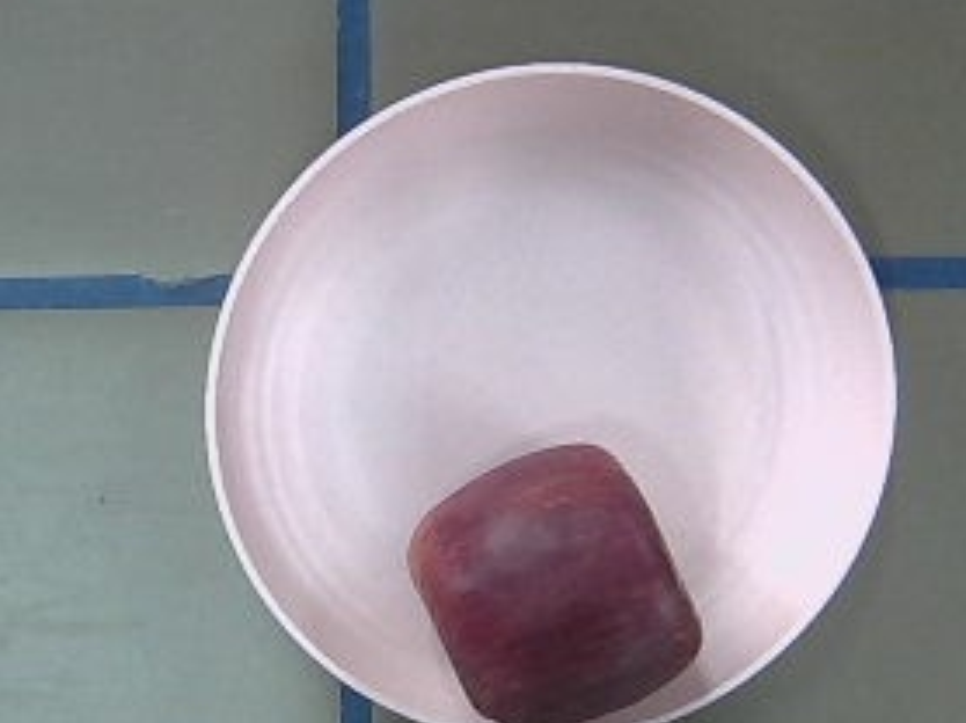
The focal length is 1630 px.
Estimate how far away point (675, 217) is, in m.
0.478
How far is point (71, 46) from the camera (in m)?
0.484
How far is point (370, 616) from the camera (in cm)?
49.6
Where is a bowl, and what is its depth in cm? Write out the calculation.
Position in the image: (550, 255)
Edges: (206, 403), (894, 403)
Span in pixels = 894 - 206 = 688 px
Real span ≈ 19.8 cm
Depth = focal length * real span / span in pixels = 1630 * 19.8 / 688 = 46.9 cm
